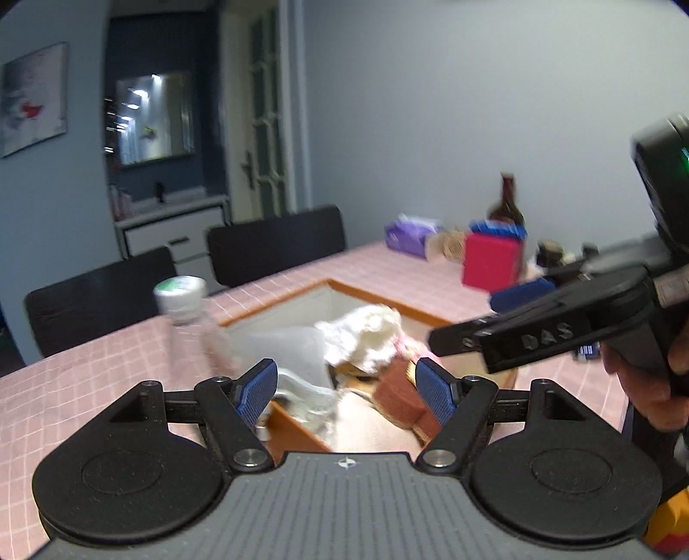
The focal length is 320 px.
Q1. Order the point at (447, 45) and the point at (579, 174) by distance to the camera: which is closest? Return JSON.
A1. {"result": "point at (579, 174)"}

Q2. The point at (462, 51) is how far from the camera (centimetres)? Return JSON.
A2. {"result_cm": 64.3}

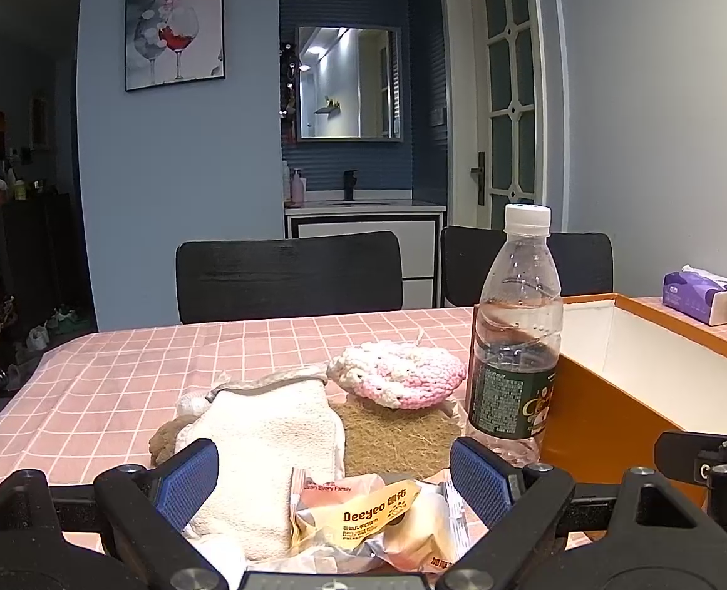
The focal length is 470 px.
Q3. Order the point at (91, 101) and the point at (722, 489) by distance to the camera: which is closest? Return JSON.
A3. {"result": "point at (722, 489)"}

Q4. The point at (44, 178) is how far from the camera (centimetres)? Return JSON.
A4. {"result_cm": 326.2}

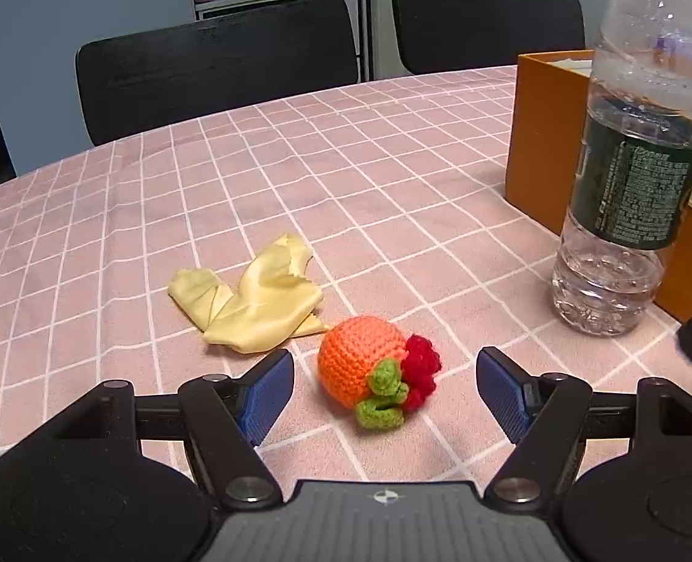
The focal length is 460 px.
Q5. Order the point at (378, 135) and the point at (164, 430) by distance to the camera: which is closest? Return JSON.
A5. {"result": "point at (164, 430)"}

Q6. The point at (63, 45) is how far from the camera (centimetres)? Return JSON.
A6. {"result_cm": 134.5}

